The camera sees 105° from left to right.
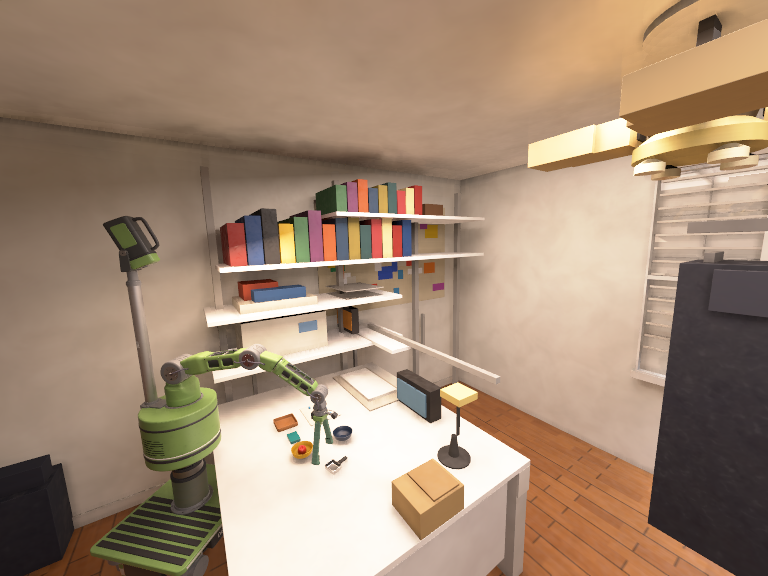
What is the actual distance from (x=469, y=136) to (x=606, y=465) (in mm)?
2900

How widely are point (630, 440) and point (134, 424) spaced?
391.3cm

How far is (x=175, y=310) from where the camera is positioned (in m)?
2.21

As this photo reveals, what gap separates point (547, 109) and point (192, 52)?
1.82 m

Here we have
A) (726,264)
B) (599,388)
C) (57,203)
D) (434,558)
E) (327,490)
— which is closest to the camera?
(726,264)

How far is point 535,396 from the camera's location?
3.14 m

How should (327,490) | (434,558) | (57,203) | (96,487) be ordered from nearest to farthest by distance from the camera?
(434,558) < (327,490) < (57,203) < (96,487)

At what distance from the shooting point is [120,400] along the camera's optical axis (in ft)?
6.87

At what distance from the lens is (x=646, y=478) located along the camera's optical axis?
2332 millimetres

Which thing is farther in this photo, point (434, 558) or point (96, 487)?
point (96, 487)

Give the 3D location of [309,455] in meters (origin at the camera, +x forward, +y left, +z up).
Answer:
(1.660, 0.420, -0.943)

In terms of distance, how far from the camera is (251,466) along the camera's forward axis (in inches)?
62.51

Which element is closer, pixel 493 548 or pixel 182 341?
pixel 493 548

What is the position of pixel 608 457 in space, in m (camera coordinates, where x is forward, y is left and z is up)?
(2.566, -1.954, -1.475)

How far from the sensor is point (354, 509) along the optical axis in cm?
131.5

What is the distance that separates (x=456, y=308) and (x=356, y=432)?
216.5cm

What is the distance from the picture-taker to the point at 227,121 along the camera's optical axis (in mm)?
1800

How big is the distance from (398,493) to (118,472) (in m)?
2.21

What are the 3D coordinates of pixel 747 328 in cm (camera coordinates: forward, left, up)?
(108.0, -133.2, -14.8)

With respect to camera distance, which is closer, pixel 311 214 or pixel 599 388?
pixel 311 214

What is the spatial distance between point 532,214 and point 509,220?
25.8 cm

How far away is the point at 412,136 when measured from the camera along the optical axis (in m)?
2.13

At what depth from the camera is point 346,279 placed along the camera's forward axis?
2948 millimetres
